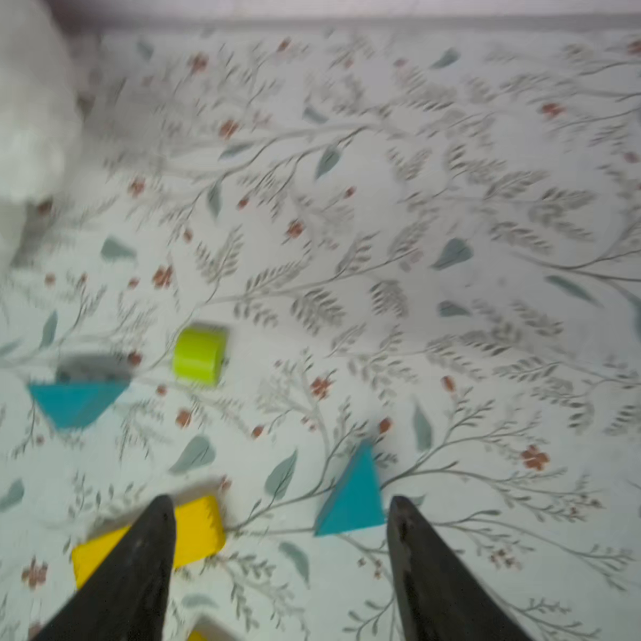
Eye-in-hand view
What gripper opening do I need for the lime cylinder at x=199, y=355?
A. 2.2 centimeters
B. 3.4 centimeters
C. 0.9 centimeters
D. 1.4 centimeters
B.
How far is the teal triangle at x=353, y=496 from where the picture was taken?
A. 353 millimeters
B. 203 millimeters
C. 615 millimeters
B.
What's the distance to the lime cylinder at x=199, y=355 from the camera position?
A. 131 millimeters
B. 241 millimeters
B.
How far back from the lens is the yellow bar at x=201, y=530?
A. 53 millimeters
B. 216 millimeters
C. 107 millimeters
B.
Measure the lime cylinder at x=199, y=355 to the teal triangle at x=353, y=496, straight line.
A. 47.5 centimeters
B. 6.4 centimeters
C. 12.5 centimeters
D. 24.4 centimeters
C.
